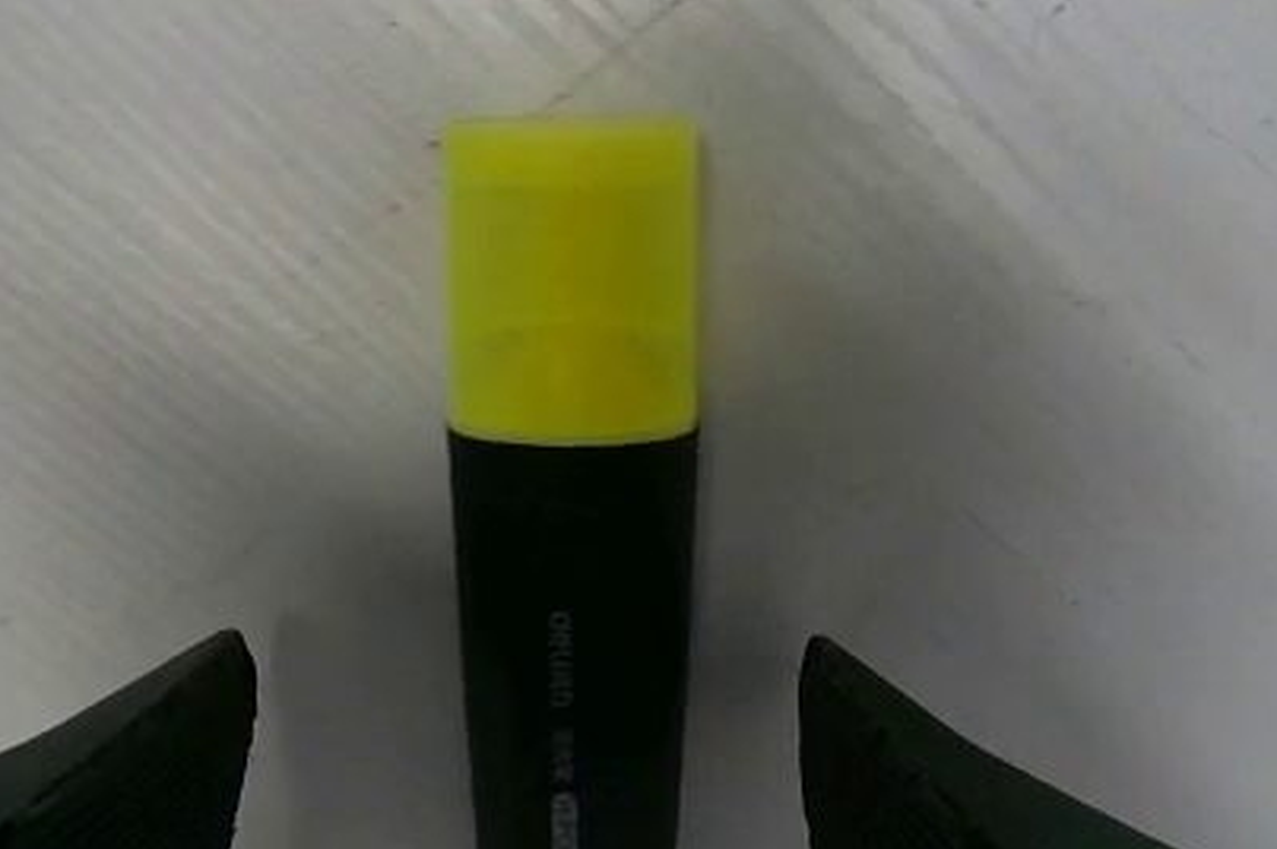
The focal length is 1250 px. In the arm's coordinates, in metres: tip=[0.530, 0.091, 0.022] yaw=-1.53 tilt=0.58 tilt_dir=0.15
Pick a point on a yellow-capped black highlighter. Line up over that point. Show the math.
Yellow-capped black highlighter: pixel (568, 210)
Going straight down, the gripper lands at: (521, 660)
Gap right in the image ≈ 0.006 m
Gap up in the image ≈ 0.053 m
Image right, in the arm's axes = (cos(yaw), sin(yaw)) = (cos(-1.53), sin(-1.53)) = (0.041, -0.999)
Image up, in the arm's axes = (-sin(yaw), cos(yaw)) = (0.999, 0.041)
Move = gap right × image right + gap up × image up = 0.006 × (0.041, -0.999) + 0.053 × (0.999, 0.041) = (0.053, -0.004) m
New position = tip + move = (0.530, 0.091) + (0.053, -0.004) = (0.583, 0.087) m
Distance to move = √(0.053² + (-0.004)²) = 0.053 m
Lined up before moving (within 0.02 m)? 0.053 ≥ 0.02, so no
